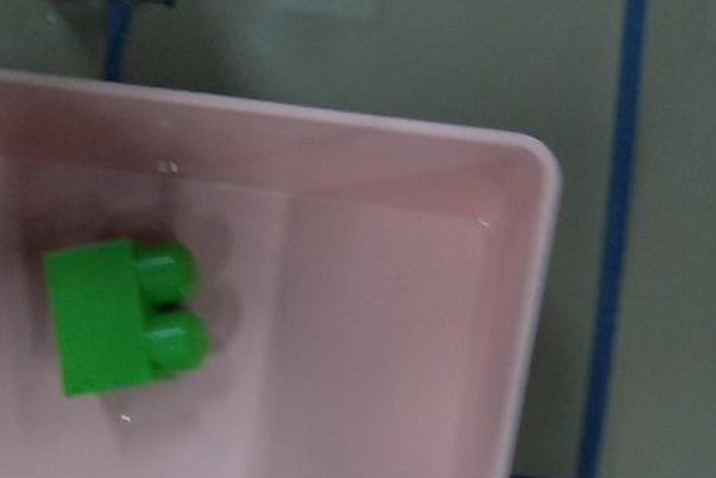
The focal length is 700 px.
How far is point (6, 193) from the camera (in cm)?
33.5
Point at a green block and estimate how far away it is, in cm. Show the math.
Pixel: (123, 335)
Opposite edges: (115, 241), (139, 383)
Span in the image = sqrt((139 - 115)**2 + (383 - 241)**2) = 144 px
True span ~ 6.1 cm
Depth = focal length * true span / span in the image = 700 * 6.1 / 144 = 29.7 cm
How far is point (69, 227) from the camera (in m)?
0.333
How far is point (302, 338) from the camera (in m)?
0.322
